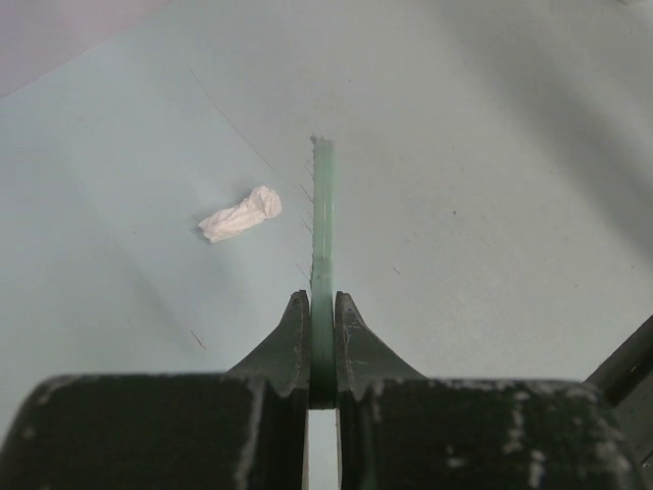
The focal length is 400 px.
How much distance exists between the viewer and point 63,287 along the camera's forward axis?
44.7 cm

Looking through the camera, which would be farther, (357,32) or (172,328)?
(357,32)

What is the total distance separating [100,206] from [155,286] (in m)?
0.117

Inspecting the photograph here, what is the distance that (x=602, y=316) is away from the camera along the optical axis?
0.477 metres

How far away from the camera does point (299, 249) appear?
1.549ft

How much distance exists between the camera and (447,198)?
0.495m

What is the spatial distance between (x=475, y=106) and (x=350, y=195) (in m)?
0.209

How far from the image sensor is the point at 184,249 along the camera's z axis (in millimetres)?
464

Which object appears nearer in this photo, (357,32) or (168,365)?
(168,365)

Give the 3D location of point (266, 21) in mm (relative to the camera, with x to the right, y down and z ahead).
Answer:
(-81, -299, 531)

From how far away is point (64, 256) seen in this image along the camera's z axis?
1.488 feet

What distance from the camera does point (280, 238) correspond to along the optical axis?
18.66 inches

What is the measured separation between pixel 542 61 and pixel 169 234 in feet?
1.764

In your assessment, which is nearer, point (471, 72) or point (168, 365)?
point (168, 365)

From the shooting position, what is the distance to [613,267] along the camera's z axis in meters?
0.489

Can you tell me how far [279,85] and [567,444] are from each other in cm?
53.3

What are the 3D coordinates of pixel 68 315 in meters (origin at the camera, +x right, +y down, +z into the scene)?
(-0.287, 0.077, 0.441)
